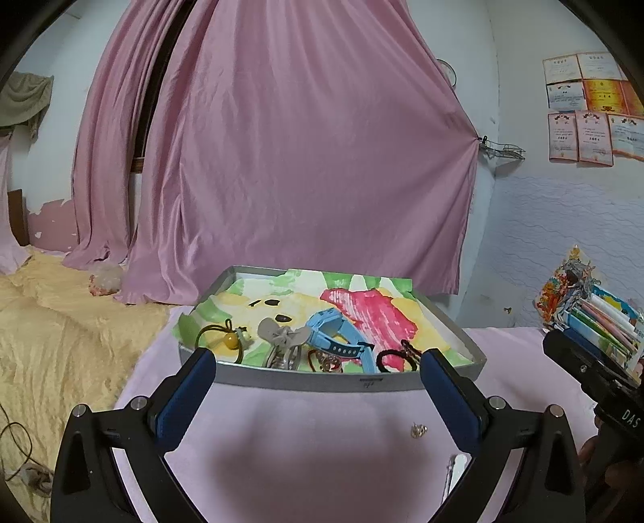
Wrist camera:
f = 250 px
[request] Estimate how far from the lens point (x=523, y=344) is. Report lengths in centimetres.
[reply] 35.4
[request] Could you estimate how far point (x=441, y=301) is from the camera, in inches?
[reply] 53.5
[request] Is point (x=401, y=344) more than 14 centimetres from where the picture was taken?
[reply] Yes.
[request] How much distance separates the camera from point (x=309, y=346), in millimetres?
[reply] 281
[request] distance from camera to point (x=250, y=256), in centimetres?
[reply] 95.3
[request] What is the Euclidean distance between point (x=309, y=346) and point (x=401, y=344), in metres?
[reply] 0.132
